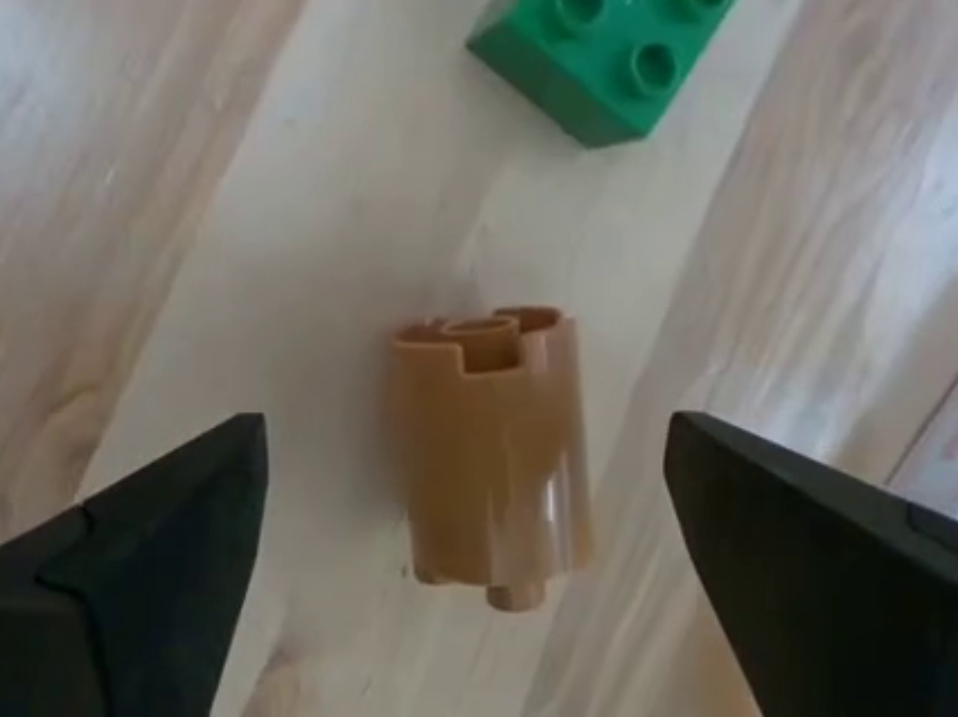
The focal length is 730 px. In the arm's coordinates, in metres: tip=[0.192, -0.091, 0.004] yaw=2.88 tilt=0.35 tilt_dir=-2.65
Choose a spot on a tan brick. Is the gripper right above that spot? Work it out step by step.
Tan brick: pixel (492, 449)
Spot straight below the gripper: (480, 447)
Error right in the image ~ 0.000 m
Error up in the image ~ 0.001 m
Image right, in the arm's axes = (cos(yaw), sin(yaw)) = (cos(2.88), sin(2.88)) = (-0.966, 0.259)
Image up, in the arm's axes = (-sin(yaw), cos(yaw)) = (-0.259, -0.966)
Move = error right * image right + error up * image up = 0.000 * (-0.966, 0.259) + 0.001 * (-0.259, -0.966) = (0.000, -0.001) m
Goal = tip + move = (0.192, -0.091) + (0.000, -0.001) = (0.192, -0.092) m
Distance to move = sqrt(0.000**2 + (-0.001)**2) = 0.001 m
Lined up (within 0.02 m)? 0.001 < 0.02, so yes
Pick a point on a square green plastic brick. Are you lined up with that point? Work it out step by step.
Square green plastic brick: pixel (609, 16)
Spot straight below the gripper: (480, 447)
Error right in the image ~ 0.020 m
Error up in the image ~ 0.063 m
Image right, in the arm's axes = (cos(yaw), sin(yaw)) = (cos(2.88), sin(2.88)) = (-0.966, 0.259)
Image up, in the arm's axes = (-sin(yaw), cos(yaw)) = (-0.259, -0.966)
Move = error right * image right + error up * image up = 0.020 * (-0.966, 0.259) + 0.063 * (-0.259, -0.966) = (-0.036, -0.056) m
Goal = tip + move = (0.192, -0.091) + (-0.036, -0.056) = (0.156, -0.147) m
Distance to move = sqrt((-0.036)**2 + (-0.056)**2) = 0.067 m
Lined up (within 0.02 m)? 0.067 >= 0.02, so no
